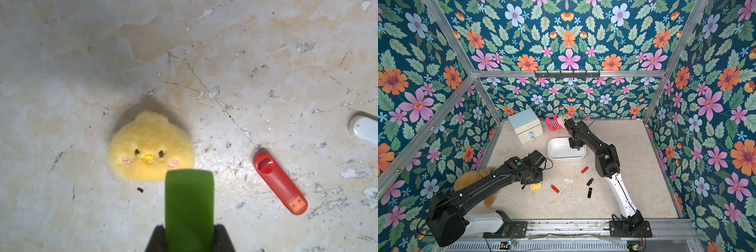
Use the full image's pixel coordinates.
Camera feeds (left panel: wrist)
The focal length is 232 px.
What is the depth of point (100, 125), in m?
0.18
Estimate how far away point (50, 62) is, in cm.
17.3
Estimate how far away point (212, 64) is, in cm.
17.9
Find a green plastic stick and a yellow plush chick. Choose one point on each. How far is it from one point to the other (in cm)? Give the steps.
Green plastic stick: pixel (190, 197), depth ≈ 8.1 cm
Yellow plush chick: pixel (150, 149), depth ≈ 15.9 cm
Gap in the image plane ≈ 3.0 cm
Depth gap = 15.9 - 8.1 = 7.8 cm
Total distance = √(gap in the image plane² + depth gap²) = √(3.0² + 7.8²) = 8.4 cm
